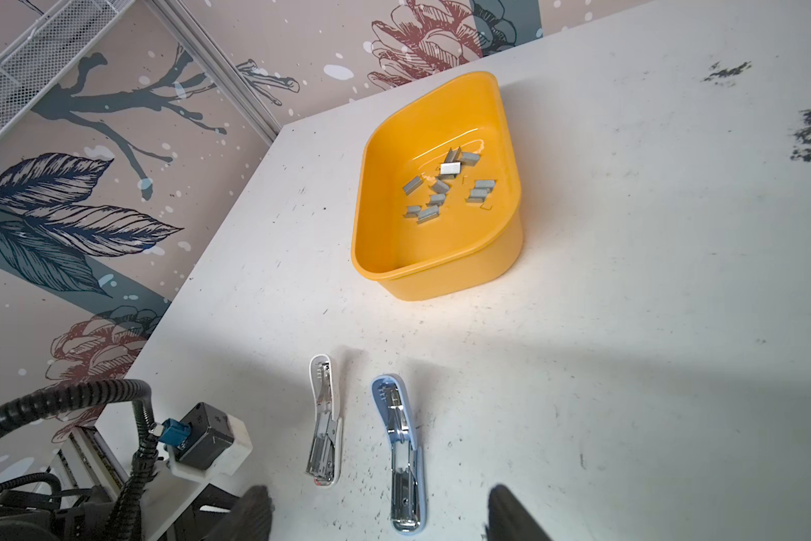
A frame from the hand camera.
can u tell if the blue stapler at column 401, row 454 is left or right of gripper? right
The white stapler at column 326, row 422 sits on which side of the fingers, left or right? left
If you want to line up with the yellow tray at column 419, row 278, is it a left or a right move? right
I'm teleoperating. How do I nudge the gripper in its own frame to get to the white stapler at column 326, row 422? left 4.5 cm, down 15.5 cm and forward 18.4 cm
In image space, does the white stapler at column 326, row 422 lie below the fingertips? no
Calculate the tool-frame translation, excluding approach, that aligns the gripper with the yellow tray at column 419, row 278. right 4.1 cm and down 3.3 cm
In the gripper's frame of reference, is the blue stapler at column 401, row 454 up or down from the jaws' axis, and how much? down 13.6 cm
